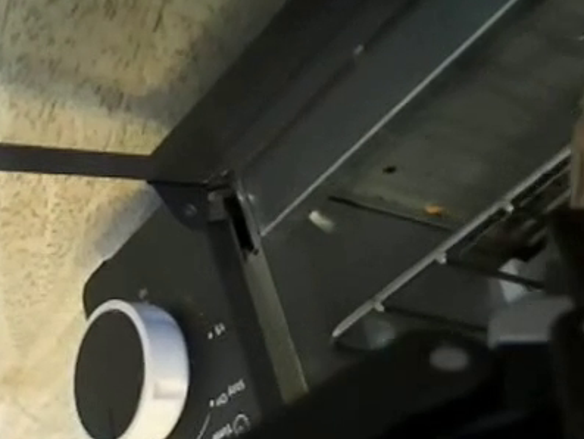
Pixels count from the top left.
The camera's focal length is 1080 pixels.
Q: i need the depth for the surface at (368, 230)
Options: 0.343 meters | 0.214 meters | 0.134 meters
A: 0.343 meters
Q: What distance is the surface at (227, 133) from the camera at?
Options: 0.521 meters | 0.302 meters
A: 0.302 meters
Q: What distance separates the surface at (359, 346) from the camera?
Options: 0.306 meters | 0.505 meters
A: 0.306 meters
Q: Length of the straight line joining the surface at (368, 230) and the surface at (495, 102)?
Options: 0.102 meters | 0.058 meters | 0.178 meters
A: 0.058 meters
Q: What distance is the surface at (495, 102) from the camera at?
Options: 1.437 meters | 3.056 meters | 0.318 meters | 0.676 meters
A: 0.318 meters
Q: What's the length of the vector from the surface at (359, 346) to the surface at (233, 92)?
Options: 0.080 meters | 0.169 meters
A: 0.080 meters
Q: What's the camera's distance to the surface at (312, 96)?
Options: 0.623 meters | 0.428 meters | 0.294 meters
A: 0.294 meters
